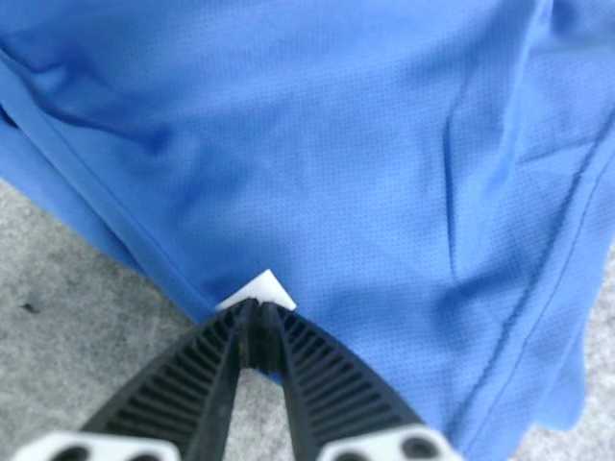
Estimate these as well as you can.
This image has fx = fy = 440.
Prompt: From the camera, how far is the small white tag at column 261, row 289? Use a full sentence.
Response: The depth of the small white tag at column 261, row 289 is 5.3 in.

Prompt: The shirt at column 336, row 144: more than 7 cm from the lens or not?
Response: Yes

